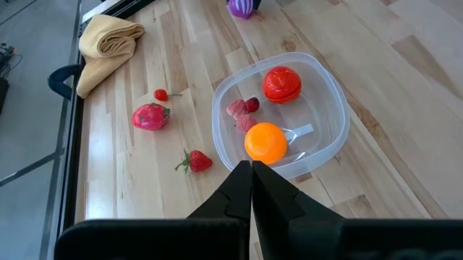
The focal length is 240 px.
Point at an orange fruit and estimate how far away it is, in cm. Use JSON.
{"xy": [265, 141], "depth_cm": 28.5}
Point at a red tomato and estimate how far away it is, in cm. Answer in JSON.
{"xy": [281, 84], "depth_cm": 30.8}
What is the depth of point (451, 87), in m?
0.272
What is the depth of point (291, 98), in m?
0.320
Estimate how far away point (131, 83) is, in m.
0.517
